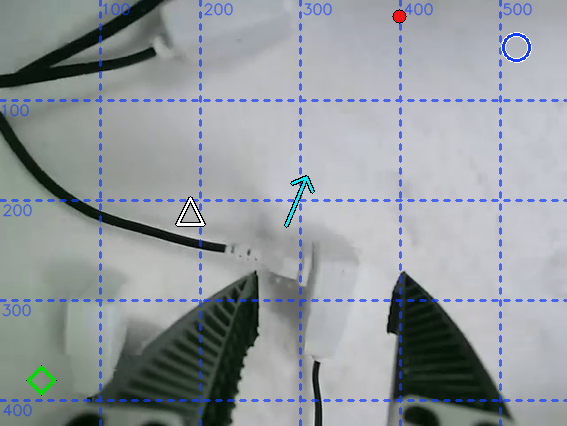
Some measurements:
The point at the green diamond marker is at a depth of 214 millimetres.
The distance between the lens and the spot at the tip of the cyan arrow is 192 millimetres.
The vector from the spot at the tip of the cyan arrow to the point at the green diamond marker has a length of 178 millimetres.
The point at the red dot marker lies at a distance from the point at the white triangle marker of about 131 millimetres.
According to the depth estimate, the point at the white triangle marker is 196 millimetres from the camera.
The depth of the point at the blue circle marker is 181 millimetres.
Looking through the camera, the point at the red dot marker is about 179 millimetres away.
